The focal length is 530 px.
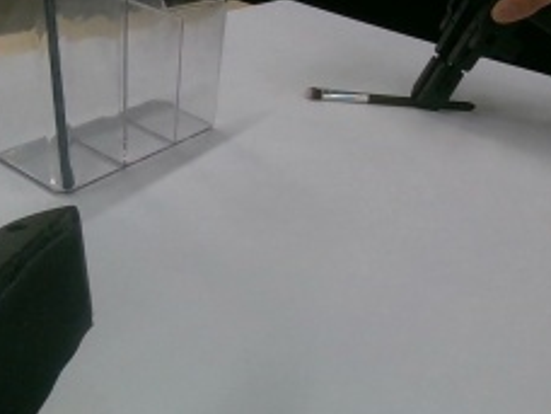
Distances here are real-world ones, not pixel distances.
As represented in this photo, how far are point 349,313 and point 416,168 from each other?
0.16 m

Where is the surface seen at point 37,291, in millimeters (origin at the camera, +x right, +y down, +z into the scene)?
(-33, 12, 74)

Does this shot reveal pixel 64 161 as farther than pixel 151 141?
No

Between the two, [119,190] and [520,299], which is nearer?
[520,299]

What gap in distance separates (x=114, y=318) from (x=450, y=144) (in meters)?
0.29

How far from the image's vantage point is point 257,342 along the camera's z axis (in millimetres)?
209

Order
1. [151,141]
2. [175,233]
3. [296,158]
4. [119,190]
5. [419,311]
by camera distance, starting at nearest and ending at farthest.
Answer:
[419,311] < [175,233] < [119,190] < [151,141] < [296,158]

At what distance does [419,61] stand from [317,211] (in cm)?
33.5

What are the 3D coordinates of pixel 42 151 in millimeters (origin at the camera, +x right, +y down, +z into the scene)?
(-116, -28, 262)

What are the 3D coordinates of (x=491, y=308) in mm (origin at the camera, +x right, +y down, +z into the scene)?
(102, 48, 247)

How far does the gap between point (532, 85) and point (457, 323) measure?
0.40 metres

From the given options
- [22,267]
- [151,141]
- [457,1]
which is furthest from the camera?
[457,1]

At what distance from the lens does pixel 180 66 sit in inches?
11.84

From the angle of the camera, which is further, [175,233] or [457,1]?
[457,1]

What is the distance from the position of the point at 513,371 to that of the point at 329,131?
21.6cm

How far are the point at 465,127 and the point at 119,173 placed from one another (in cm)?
27.9

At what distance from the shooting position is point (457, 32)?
1.385 ft

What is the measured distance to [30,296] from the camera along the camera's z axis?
7.2 cm

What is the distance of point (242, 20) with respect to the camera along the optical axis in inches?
23.18

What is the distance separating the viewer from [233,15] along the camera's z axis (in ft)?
1.98

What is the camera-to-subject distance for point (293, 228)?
0.28m

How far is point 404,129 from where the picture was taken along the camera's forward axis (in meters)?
0.41

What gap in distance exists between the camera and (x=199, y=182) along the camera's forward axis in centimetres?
30.0
